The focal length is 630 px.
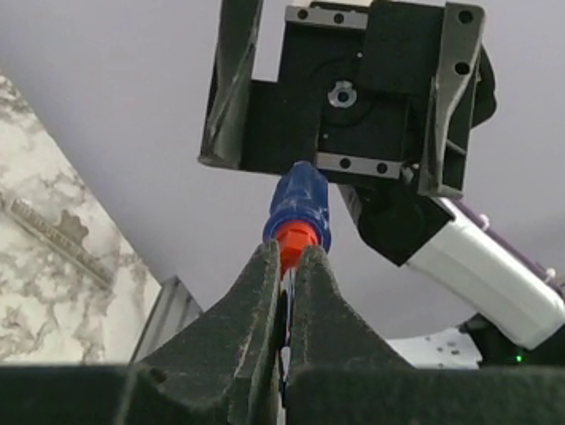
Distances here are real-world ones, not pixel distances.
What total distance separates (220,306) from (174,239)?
749mm

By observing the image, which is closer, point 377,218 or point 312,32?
point 312,32

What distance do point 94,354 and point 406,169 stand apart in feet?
1.304

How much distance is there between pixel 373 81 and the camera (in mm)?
327

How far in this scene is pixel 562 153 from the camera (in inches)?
31.43

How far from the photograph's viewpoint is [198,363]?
0.264 ft

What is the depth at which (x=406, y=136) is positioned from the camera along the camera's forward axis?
13.20 inches

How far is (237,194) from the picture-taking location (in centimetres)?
82.1

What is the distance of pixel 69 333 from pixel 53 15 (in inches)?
15.14

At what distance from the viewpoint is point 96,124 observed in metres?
0.788

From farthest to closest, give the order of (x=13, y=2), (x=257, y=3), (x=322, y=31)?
(x=13, y=2) > (x=322, y=31) > (x=257, y=3)

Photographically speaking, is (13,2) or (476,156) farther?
(476,156)

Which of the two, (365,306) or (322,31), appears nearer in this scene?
(322,31)

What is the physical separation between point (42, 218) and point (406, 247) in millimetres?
371

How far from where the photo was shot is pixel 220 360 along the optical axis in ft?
0.269

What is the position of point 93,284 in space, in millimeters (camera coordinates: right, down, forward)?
(-198, 74, 674)

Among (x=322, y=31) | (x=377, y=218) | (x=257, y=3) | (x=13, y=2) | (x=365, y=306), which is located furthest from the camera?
(x=365, y=306)

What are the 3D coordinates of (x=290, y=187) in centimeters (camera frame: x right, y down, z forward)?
(0.3, -0.9, 21.5)

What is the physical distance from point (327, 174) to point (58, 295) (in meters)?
0.370

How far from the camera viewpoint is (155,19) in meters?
0.744

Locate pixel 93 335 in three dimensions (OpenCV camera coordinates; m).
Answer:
(-0.184, 0.119, 0.626)

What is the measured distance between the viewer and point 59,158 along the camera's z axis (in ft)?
2.475

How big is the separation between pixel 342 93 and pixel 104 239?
1.549 feet
